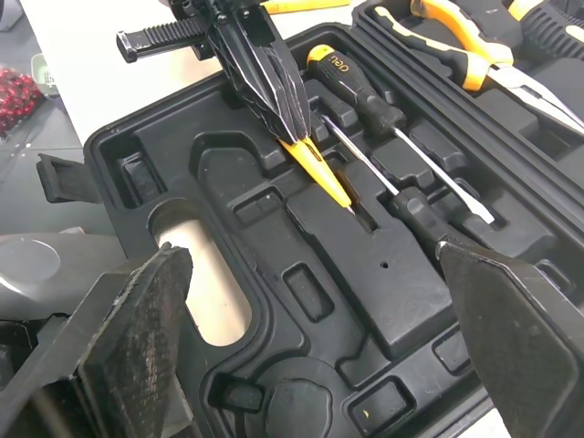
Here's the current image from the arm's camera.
* **pixel column 500, row 157 minus pixel column 265, row 329 depth (meters):** 0.026
* **depth at pixel column 112, row 69 (meters):** 0.290
* **pixel column 163, row 225 depth (from camera) (meters):** 0.200
* **dist pixel column 163, row 225 to pixel column 112, row 69 (meters):** 0.171
* **pixel column 570, row 245 distance to camera (meters):** 0.166
* **depth at pixel column 521, row 142 (meters):** 0.188
